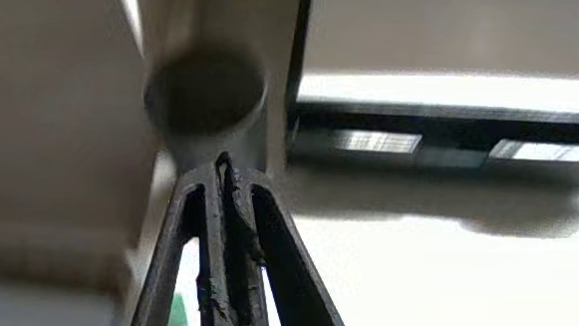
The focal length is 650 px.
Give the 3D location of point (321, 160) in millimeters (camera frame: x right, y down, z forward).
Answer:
(20, -2, 480)

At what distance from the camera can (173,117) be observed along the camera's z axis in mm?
390

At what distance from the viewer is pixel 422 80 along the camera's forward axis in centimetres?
44.2

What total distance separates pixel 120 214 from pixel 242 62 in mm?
354

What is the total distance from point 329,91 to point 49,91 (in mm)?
218

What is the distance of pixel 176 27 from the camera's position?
20.34 inches

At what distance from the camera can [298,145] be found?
46.6 cm

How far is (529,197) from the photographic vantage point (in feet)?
1.548

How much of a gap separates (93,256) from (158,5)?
35.5 cm

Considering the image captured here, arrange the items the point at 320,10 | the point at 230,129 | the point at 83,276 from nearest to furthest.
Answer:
the point at 230,129 < the point at 320,10 < the point at 83,276

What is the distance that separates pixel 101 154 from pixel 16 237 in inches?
9.72

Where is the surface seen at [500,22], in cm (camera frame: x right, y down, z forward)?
(13.4, -9.1, 46.3)

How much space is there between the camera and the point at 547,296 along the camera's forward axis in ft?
1.426

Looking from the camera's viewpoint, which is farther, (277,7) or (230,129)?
(277,7)

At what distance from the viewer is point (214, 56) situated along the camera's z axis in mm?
402

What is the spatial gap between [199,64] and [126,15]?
0.058 metres

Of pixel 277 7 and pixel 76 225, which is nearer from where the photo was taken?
pixel 277 7

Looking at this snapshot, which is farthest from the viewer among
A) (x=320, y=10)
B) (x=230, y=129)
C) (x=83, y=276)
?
(x=83, y=276)

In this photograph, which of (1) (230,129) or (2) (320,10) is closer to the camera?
(1) (230,129)

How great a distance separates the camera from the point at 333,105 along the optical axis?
44.0cm

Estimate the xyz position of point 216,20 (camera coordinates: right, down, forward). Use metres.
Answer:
(-0.064, -0.120, 0.555)

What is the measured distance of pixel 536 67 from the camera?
44.2 centimetres

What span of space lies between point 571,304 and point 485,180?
97 mm
